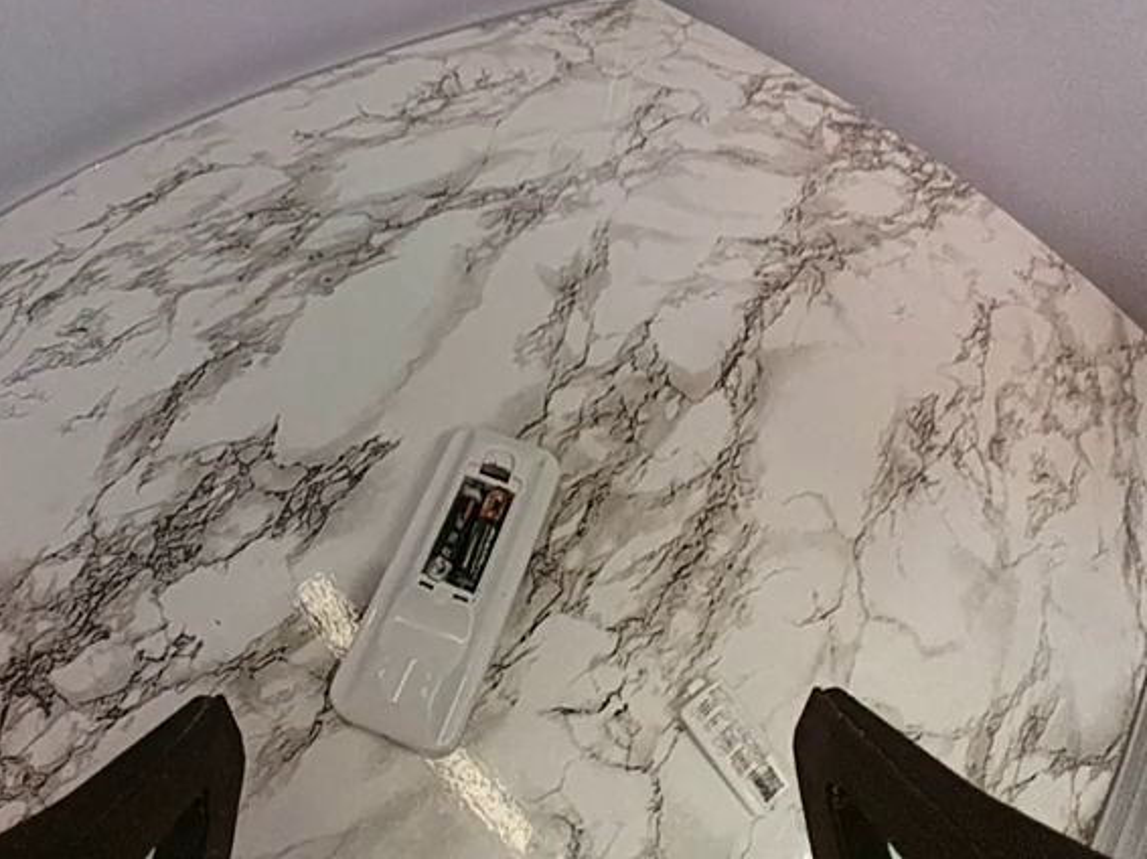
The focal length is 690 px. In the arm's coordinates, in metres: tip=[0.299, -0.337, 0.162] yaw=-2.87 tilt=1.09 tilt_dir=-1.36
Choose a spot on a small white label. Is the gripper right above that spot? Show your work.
Small white label: pixel (734, 746)
Where the gripper would land: (472, 804)
Offset right in the image ≈ 0.099 m
Offset up in the image ≈ 0.017 m
Image right, in the arm's axes = (cos(yaw), sin(yaw)) = (cos(-2.87), sin(-2.87)) = (-0.963, -0.268)
Image up, in the arm's axes = (-sin(yaw), cos(yaw)) = (0.268, -0.963)
Move = offset right × image right + offset up × image up = 0.099 × (-0.963, -0.268) + 0.017 × (0.268, -0.963) = (-0.091, -0.043) m
Goal = tip + move = (0.299, -0.337) + (-0.091, -0.043) = (0.208, -0.380) m
Length of the move = √((-0.091)² + (-0.043)²) = 0.101 m
Lined up (within 0.02 m)? 0.101 ≥ 0.02, so no
